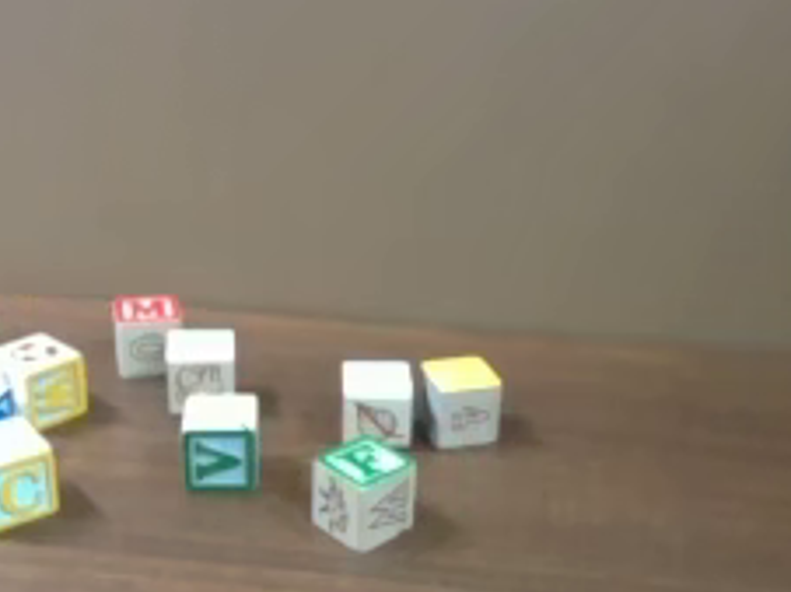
With the gripper opened to 6.1 cm, will the green-faced cube at pixel <365, 471> fit between the fingers? -> Yes.
What's the distance to the baseball cube at pixel <1, 453> from the camera position? (in centimetres) -> 42.9 cm.
